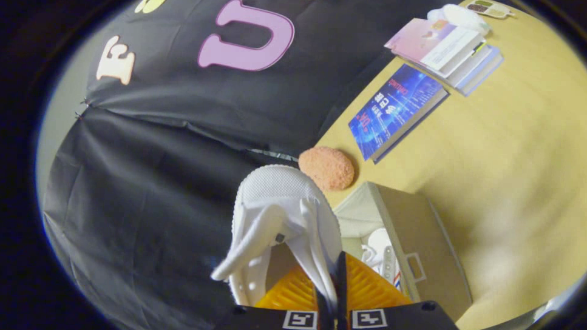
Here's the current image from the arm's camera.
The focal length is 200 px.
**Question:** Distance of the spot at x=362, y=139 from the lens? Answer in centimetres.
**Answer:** The spot at x=362, y=139 lies at roughly 49.5 centimeters from the camera.

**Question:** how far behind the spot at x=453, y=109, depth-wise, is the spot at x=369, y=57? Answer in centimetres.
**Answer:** Compared with the spot at x=453, y=109, the spot at x=369, y=57 is farther from the lens by 29.6 centimeters.

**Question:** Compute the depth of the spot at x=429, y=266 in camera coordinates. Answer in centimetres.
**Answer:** The depth of the spot at x=429, y=266 is 16.5 centimeters.

